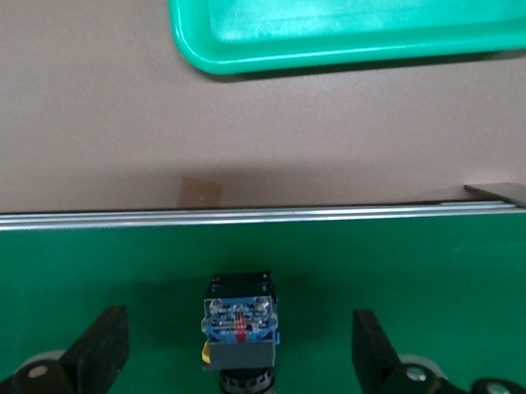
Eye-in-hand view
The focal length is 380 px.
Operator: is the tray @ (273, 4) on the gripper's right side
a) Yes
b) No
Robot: a
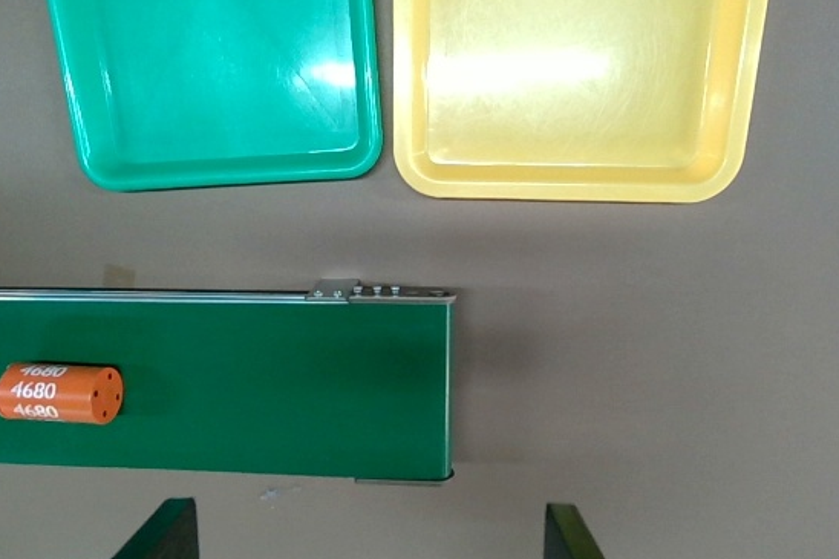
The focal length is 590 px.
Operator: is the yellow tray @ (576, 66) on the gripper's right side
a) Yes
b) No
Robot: a
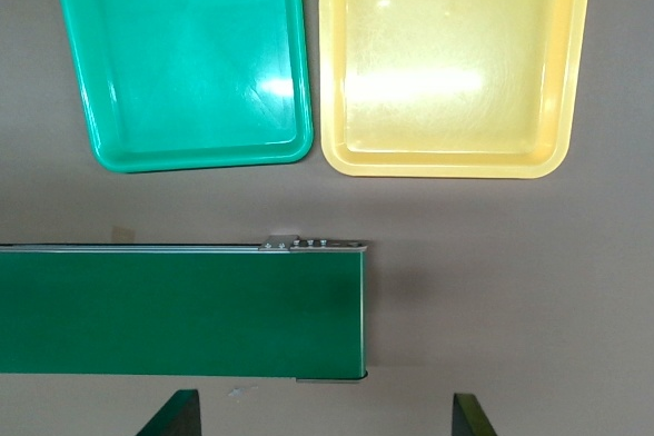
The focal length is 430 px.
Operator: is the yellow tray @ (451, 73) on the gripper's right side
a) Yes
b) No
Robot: a
